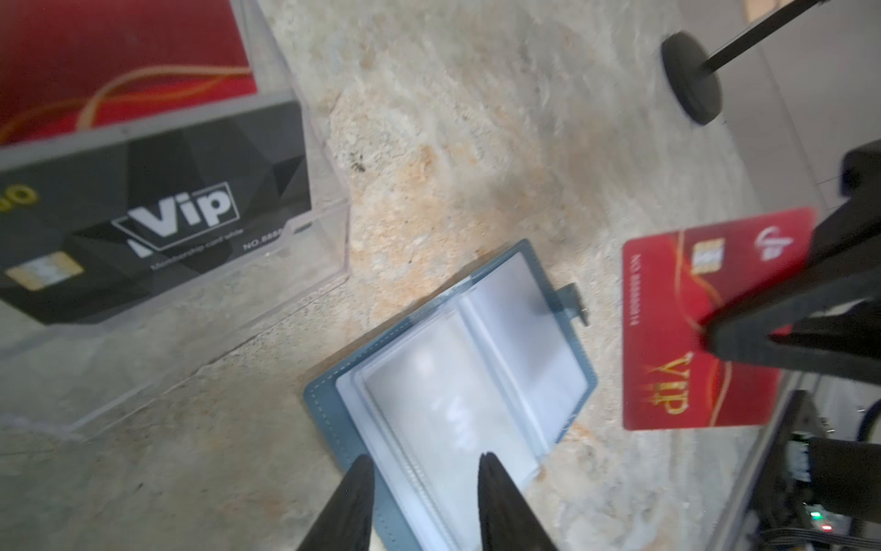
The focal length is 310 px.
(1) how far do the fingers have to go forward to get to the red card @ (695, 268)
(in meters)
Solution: About 0.039 meters
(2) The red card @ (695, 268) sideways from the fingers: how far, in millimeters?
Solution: Right by 98 millimeters
